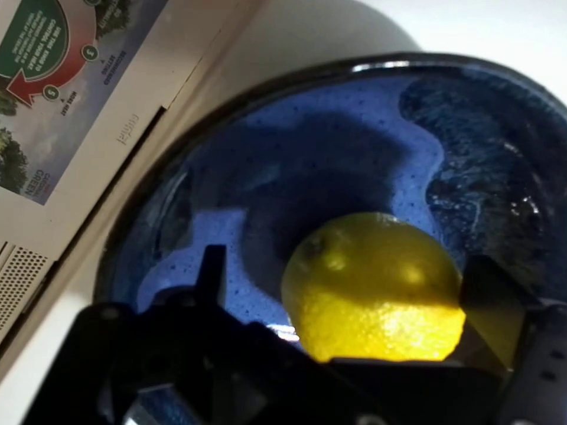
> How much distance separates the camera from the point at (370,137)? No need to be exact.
17 cm
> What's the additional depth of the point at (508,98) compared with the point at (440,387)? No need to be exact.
4 cm
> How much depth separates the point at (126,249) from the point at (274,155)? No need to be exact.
4 cm
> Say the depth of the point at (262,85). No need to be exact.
11 cm
